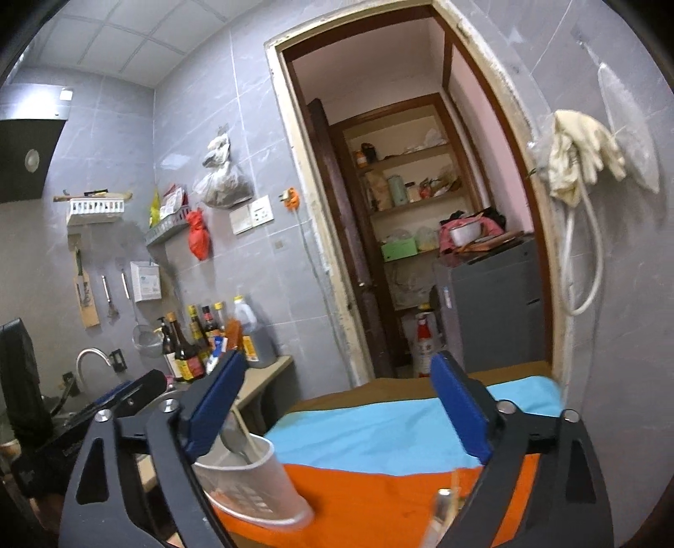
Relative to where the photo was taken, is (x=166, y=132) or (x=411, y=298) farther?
(x=411, y=298)

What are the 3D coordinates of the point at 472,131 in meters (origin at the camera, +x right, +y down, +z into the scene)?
(0.962, -1.045, 1.396)

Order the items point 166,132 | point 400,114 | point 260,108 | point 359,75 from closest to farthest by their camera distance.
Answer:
1. point 260,108
2. point 166,132
3. point 359,75
4. point 400,114

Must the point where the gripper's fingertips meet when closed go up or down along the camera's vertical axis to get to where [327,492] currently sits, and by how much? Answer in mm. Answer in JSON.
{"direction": "down", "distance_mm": 252}

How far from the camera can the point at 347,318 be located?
2.687 feet

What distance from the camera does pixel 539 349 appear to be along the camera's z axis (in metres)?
0.936

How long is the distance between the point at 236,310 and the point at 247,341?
0.378 ft

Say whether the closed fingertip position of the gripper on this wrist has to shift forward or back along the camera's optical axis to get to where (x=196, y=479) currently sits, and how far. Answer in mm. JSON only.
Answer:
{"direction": "back", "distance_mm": 81}

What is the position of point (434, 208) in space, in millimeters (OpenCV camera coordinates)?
(800, -586, 1899)

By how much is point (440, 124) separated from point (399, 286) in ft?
4.581

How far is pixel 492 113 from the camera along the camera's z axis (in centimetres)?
92.6

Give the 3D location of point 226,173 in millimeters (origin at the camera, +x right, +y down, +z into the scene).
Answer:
(-363, -364, 762)

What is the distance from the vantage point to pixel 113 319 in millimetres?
722

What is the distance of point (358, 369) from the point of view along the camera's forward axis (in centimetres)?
83.7

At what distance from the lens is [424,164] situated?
187.2 centimetres

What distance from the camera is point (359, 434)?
0.369 meters

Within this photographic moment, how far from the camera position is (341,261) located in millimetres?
828

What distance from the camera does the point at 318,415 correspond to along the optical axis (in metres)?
0.450

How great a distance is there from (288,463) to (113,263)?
0.988m

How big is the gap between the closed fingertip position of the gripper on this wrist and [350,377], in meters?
0.774

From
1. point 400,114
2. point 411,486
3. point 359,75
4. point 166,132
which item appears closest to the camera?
point 411,486

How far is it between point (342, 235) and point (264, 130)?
0.478m

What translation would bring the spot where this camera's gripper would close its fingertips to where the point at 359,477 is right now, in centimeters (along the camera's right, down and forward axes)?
(3.4, 23.7, 15.5)

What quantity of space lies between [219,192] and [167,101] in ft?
2.800

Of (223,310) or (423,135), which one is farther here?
(423,135)

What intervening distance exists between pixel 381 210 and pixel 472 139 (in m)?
0.922

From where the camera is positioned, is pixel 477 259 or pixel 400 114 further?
pixel 400 114
